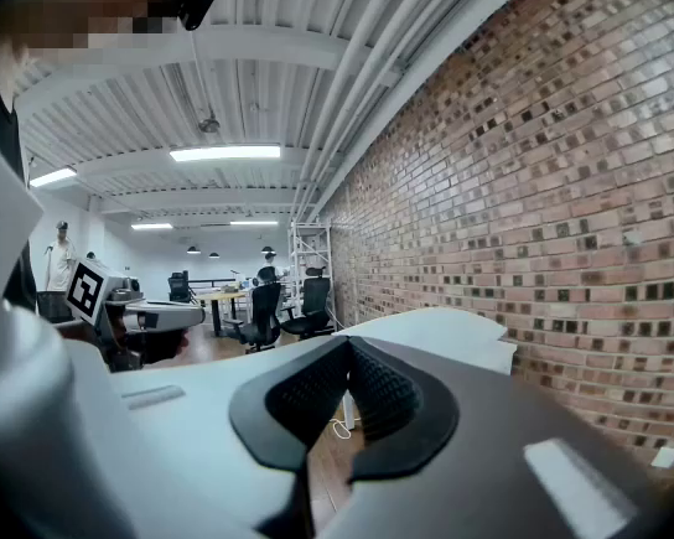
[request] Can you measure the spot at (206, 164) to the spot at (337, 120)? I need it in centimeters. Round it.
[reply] 245 cm.
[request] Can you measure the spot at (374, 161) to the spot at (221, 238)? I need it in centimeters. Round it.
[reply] 422 cm.
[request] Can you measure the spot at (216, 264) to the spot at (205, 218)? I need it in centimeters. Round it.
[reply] 117 cm.
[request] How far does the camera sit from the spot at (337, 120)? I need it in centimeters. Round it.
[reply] 140 cm.
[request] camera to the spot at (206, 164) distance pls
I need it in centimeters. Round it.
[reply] 247 cm.
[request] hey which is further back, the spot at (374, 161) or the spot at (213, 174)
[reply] The spot at (213, 174).
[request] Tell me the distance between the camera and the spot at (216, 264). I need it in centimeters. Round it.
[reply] 428 cm.
